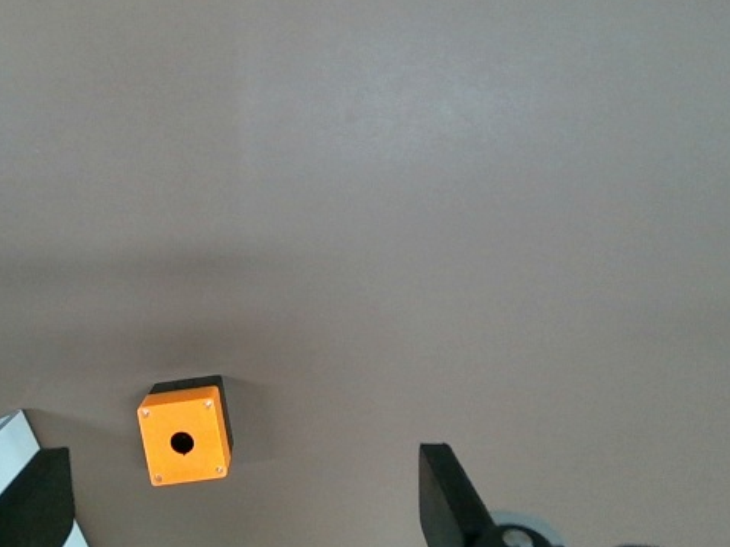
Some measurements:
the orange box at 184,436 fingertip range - 43cm.
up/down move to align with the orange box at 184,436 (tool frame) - Down 17cm.
